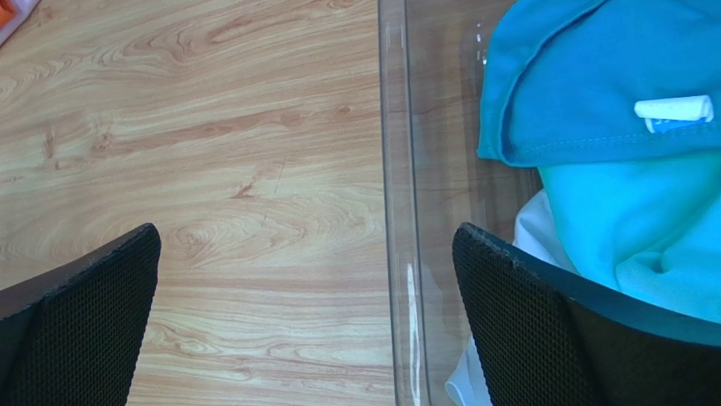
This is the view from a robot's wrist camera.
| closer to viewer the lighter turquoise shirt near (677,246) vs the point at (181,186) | The lighter turquoise shirt near (677,246) |
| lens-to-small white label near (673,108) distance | 230 mm |
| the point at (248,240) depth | 405 mm |
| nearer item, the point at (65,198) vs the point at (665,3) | The point at (665,3) |
